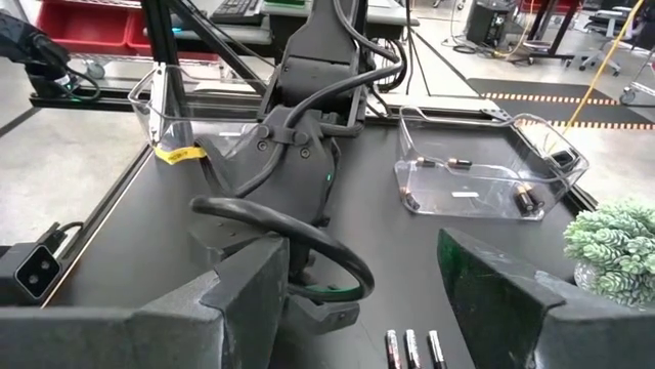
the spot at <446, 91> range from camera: 331.9 centimetres
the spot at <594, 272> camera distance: 37.4 centimetres
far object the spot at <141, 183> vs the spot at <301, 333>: the spot at <141, 183>
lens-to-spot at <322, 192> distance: 22.1 centimetres
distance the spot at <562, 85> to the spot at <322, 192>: 472.6 centimetres
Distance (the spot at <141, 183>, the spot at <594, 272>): 62.4 centimetres
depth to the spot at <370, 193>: 54.7 centimetres
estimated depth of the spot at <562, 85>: 388.9 centimetres
